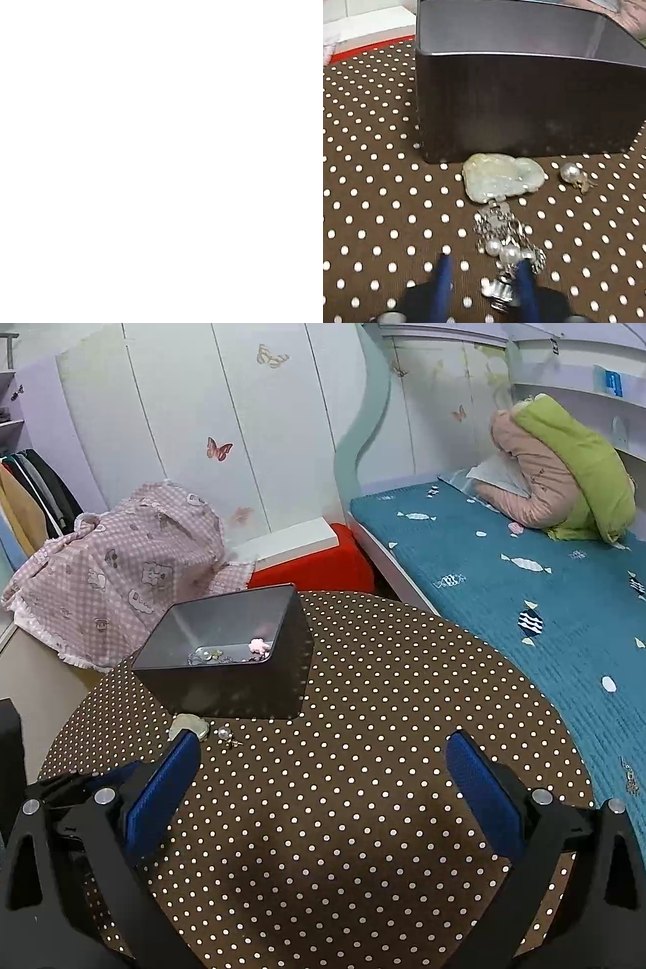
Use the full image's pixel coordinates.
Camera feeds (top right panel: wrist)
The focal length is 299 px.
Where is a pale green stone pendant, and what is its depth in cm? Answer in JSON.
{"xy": [501, 182], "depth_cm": 15.2}
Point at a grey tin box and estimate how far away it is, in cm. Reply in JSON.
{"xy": [533, 107], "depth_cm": 14.4}
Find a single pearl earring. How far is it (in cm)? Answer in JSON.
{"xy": [574, 174], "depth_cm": 16.2}
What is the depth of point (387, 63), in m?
0.231
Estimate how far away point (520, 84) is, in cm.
13.2
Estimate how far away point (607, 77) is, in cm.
13.6
